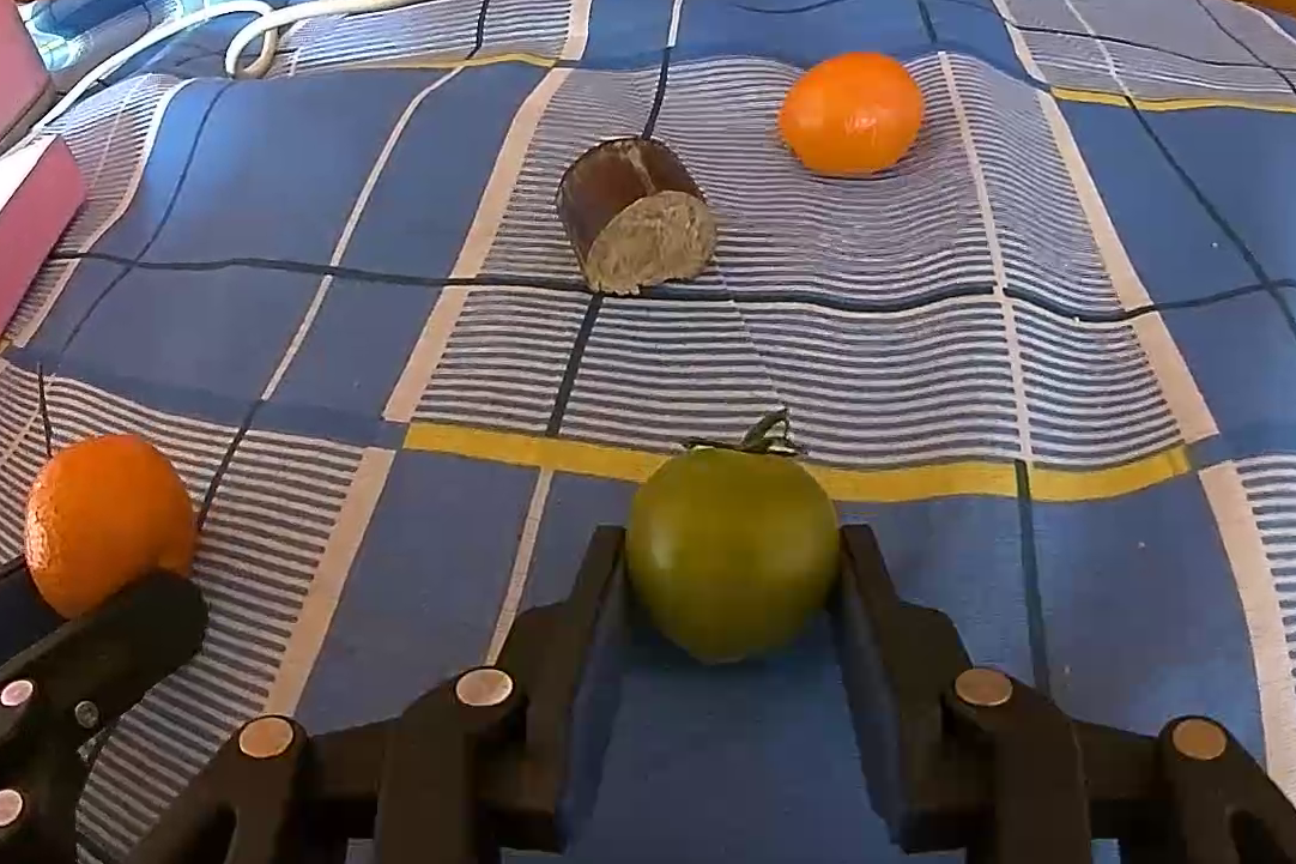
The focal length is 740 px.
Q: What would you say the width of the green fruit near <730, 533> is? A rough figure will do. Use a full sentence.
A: The green fruit near <730, 533> is approximately 3 centimetres in width.
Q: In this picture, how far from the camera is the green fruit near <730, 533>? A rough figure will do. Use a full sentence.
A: The green fruit near <730, 533> sits 10 centimetres from the camera.
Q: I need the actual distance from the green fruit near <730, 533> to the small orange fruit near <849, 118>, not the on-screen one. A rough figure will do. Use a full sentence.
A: As the crow flies, the green fruit near <730, 533> to the small orange fruit near <849, 118> is 12 centimetres.
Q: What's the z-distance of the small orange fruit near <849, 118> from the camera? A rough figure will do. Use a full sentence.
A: The depth of the small orange fruit near <849, 118> is 18 centimetres.
